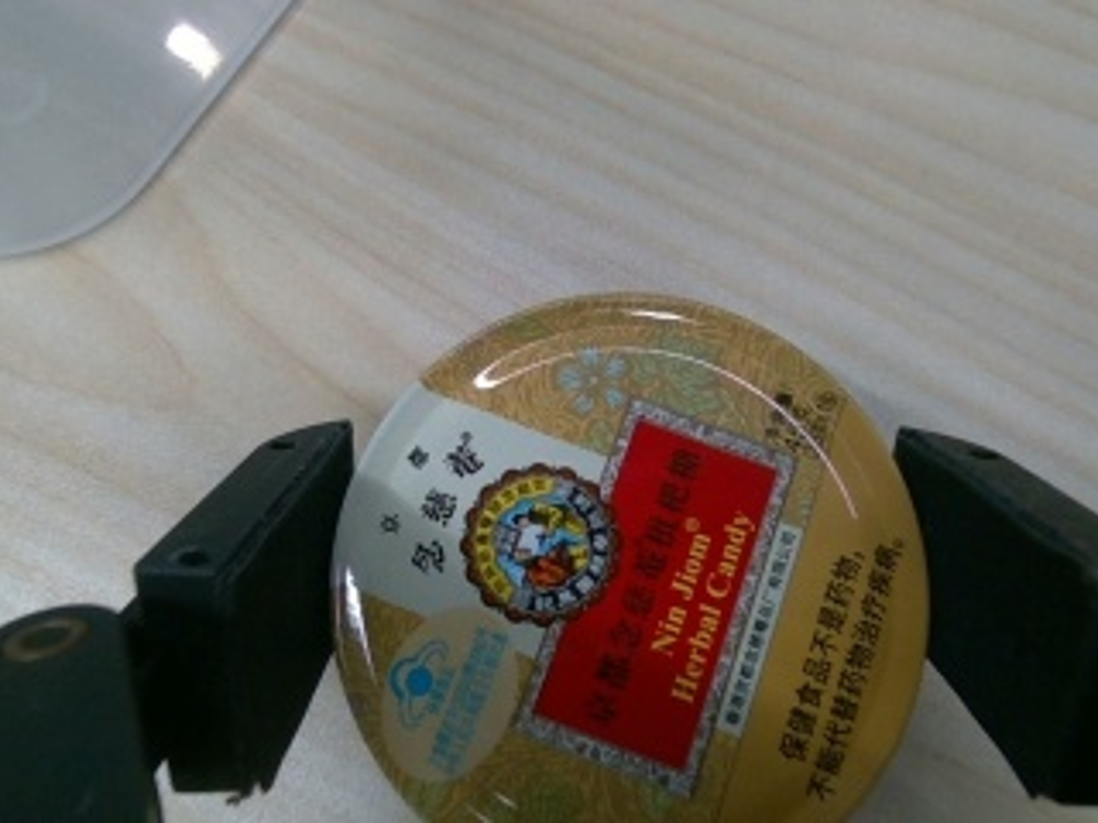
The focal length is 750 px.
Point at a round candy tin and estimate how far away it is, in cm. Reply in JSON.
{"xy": [633, 601], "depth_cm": 7.2}
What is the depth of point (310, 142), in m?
0.121
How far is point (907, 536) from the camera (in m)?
0.074
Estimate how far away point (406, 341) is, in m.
0.115
